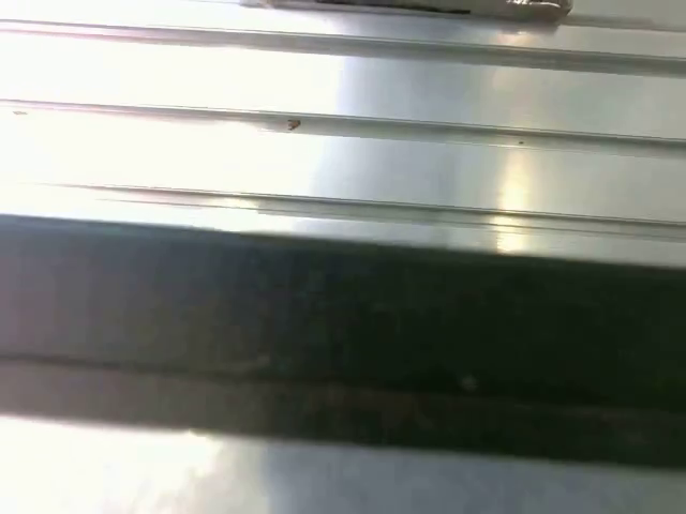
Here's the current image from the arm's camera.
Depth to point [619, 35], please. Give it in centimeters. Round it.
20
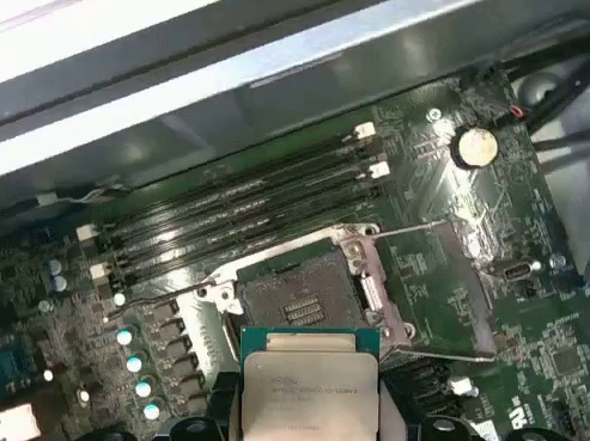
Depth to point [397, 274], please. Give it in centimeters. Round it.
26
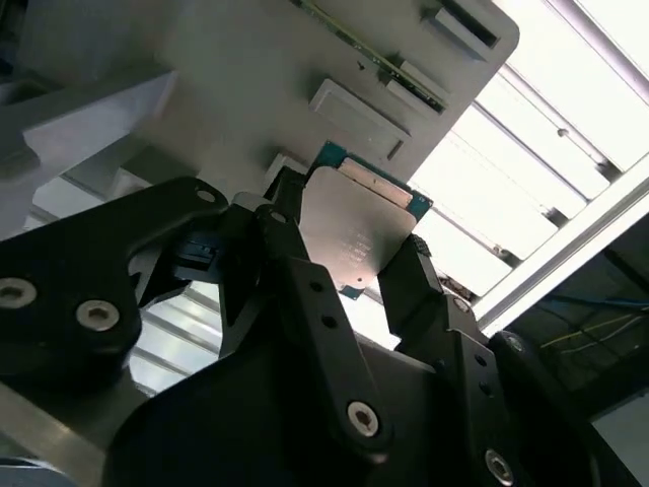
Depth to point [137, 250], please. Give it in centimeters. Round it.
8
